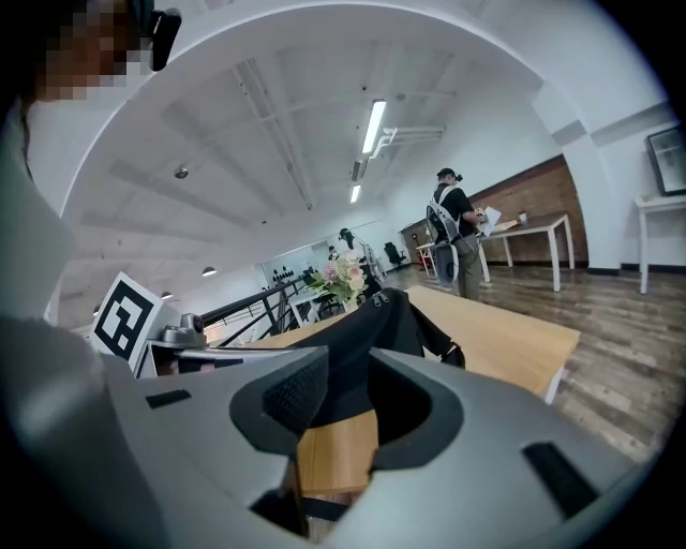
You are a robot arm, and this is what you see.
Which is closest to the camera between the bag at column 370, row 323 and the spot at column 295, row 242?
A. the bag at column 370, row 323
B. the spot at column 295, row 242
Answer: A.
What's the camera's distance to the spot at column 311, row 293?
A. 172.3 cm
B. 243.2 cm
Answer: B.
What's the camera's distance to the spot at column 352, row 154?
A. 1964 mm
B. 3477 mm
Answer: B.
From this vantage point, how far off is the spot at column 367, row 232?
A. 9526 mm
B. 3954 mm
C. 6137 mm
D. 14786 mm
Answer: C.
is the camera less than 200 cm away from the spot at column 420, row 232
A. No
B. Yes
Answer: A.
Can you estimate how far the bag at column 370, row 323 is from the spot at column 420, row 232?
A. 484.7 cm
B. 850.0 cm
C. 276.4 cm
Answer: A.
